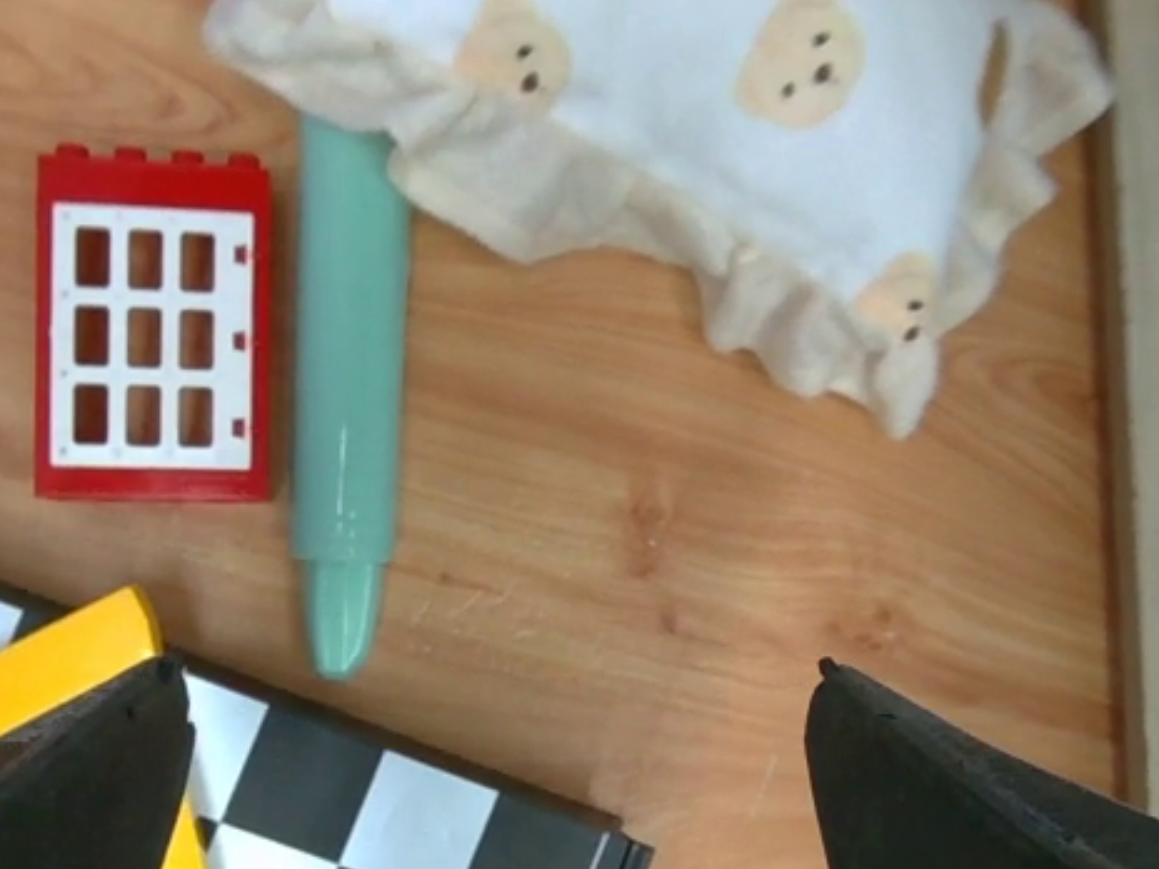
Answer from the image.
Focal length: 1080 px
With columns numbered from the right edge, is the column shift that would bring the pillow near (x=763, y=113) to the centre positive or negative?
Positive
Laying a cloth over one half of the frame, left or right, which half leaves the part of the pillow near (x=763, y=113) uncovered?
Left
